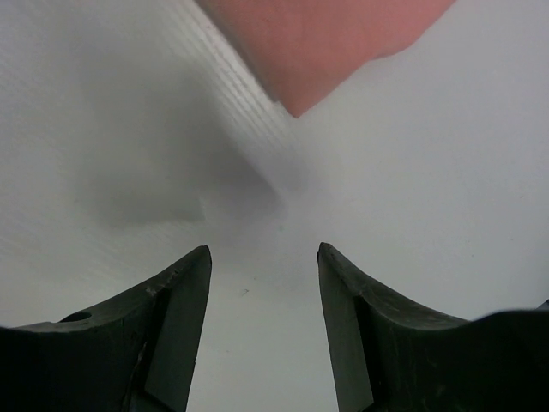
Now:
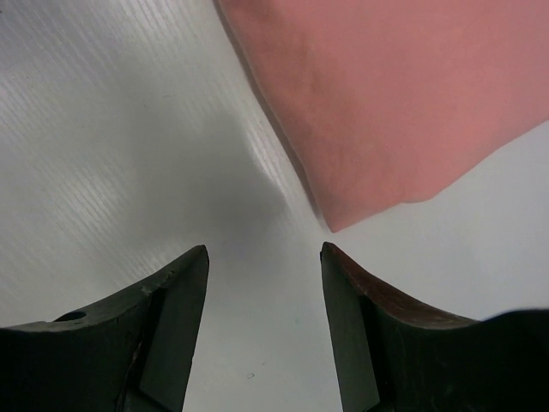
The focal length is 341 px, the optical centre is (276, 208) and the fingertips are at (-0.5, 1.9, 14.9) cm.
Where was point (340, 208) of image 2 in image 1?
[298, 84]
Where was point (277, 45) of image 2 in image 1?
out of view
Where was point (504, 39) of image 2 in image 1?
out of view
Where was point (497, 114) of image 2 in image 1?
out of view
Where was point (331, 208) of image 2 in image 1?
[287, 86]
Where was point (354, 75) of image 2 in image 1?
out of view
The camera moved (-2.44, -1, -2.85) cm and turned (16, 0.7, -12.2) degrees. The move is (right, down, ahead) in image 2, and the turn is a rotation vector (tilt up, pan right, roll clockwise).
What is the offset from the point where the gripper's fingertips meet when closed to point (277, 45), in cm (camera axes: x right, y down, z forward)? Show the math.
In image 1: out of view, so can't triangulate
Depth by eye ≈ 13.8 cm
Right of the camera = (x - centre x) × depth / focal length = (277 - 276) × 13.8 / 341 = 0.0 cm
Down from the camera = (y - centre y) × depth / focal length = (45 - 208) × 13.8 / 341 = -6.6 cm
From the fingertips = (right, down, depth) - fingertips = (0.0, -6.6, 13.8) - (-0.5, 1.9, 14.9) = (0.5, -8.5, -1.1) cm
Would closing now pinch that exact spot? no
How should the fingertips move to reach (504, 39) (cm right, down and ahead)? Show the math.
In image 1: out of view, so can't triangulate
Depth by eye ≈ 17.0 cm
Right of the camera ≈ 11.6 cm
Down from the camera ≈ -8.6 cm
From the fingertips = (right, down, depth) - fingertips = (11.6, -8.6, 17.0) - (-0.5, 1.9, 14.9) = (12.1, -10.5, 2.1) cm
Would closing now pinch that exact spot? no
